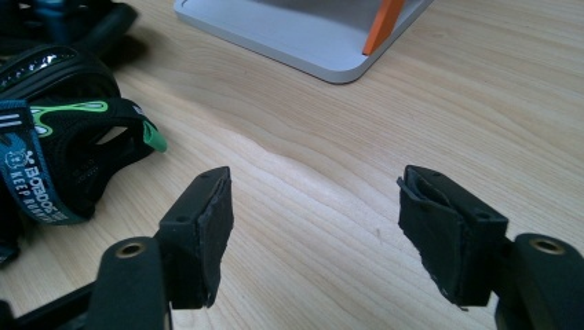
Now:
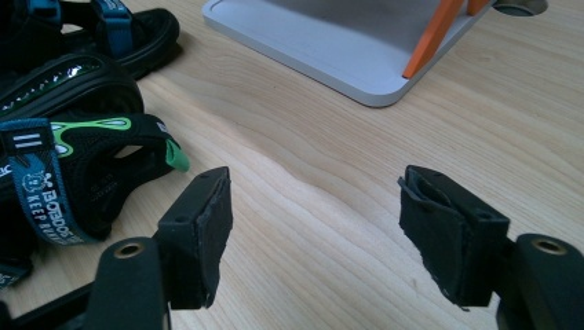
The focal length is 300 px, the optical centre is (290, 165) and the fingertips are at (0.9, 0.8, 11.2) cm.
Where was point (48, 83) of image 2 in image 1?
[25, 71]
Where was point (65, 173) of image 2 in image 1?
[46, 152]
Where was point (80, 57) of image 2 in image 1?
[54, 47]
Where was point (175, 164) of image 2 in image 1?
[153, 143]
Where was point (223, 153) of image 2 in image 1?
[199, 134]
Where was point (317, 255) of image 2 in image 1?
[299, 223]
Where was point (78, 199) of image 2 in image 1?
[60, 175]
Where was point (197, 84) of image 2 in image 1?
[172, 74]
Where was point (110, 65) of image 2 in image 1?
[85, 54]
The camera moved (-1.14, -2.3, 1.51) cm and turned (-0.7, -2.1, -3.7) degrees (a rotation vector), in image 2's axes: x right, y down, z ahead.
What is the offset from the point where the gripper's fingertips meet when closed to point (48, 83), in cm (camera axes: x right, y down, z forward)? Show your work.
Same point in image 1: (25, 71)
Lens distortion: small
Corrected for the turn = (25, 71) rotated by (0.7, 2.1, 3.7) degrees = (49, 54)
Disparity in y = 54 - 83 = -29 px
Pixels from centre = 54 - 165 = -111 px
Depth = (focal length · move down - pixels from centre · move ahead) / disparity = (300 · (-2.3) - (-111) · 1.51) / (-29) = (-690 - (-167.61)) / (-29) = -522.39 / (-29) = 18.0 cm
Right of the camera ≈ -14.7 cm
Down from the camera ≈ -5.0 cm
Offset = (right, down, depth) - fingertips = (-14.7, -5.0, 18.0) - (0.9, 0.8, 11.2) = (-15.6, -5.8, 6.8) cm
Between the fingers? no
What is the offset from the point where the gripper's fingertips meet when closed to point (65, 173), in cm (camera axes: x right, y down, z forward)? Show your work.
Same point in image 1: (46, 152)
Lens distortion: small
Corrected for the turn = (46, 152) rotated by (0.7, 2.1, 3.7) degrees = (65, 134)
Disparity in y = 134 - 173 = -39 px
Pixels from centre = 134 - 165 = -31 px
Depth = (focal length · move down - pixels from centre · move ahead) / disparity = (300 · (-2.3) - (-31) · 1.51) / (-39) = (-690 - (-46.81)) / (-39) = -643.19 / (-39) = 16.5 cm
Right of the camera = (x - centre x) · depth / focal length = (65 - 290) · 16.5 / 300 = -12.4 cm
Down from the camera = (y - centre y) · depth / focal length = (173 - 165) · 16.5 / 300 = 0.4 cm
Offset = (right, down, depth) - fingertips = (-12.4, 0.4, 16.5) - (0.9, 0.8, 11.2) = (-13.3, -0.4, 5.3) cm
Between the fingers? no
